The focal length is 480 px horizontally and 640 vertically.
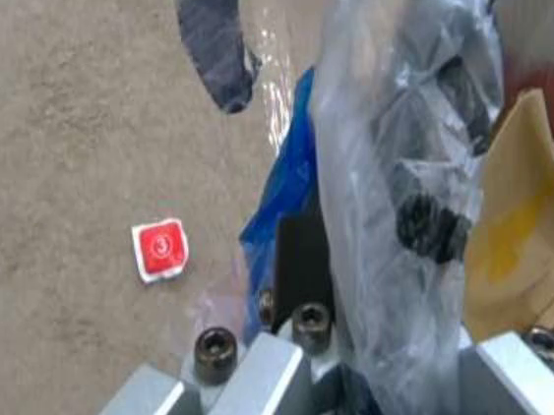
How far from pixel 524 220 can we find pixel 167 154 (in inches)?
15.30

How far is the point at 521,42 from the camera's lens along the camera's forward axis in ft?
0.591

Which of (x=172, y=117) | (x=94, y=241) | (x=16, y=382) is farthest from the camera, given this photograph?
(x=172, y=117)

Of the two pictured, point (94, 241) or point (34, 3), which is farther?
point (34, 3)

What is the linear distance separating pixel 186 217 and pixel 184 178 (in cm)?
3.3

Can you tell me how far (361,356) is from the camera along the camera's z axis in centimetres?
8.5

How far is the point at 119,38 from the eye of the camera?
541mm

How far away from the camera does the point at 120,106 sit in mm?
512

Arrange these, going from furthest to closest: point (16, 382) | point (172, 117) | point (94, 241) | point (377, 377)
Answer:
1. point (172, 117)
2. point (94, 241)
3. point (16, 382)
4. point (377, 377)

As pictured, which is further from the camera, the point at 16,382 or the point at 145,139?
the point at 145,139

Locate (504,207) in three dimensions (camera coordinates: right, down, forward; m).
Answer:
(0.085, 0.000, 0.176)

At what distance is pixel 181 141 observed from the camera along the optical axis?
1.685ft

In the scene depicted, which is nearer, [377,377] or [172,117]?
[377,377]

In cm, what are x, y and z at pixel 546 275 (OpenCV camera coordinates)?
(10.3, 2.0, 17.8)

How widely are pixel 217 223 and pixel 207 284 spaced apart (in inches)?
1.98

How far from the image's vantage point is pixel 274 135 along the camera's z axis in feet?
1.782

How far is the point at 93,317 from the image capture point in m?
0.433

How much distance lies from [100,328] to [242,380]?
38.4 centimetres

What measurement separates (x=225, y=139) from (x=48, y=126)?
176mm

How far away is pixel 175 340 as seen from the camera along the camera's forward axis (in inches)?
17.37

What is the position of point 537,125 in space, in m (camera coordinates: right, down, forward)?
(0.090, -0.021, 0.160)

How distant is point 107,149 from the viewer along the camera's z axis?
0.492 m

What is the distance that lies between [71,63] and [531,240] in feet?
1.567
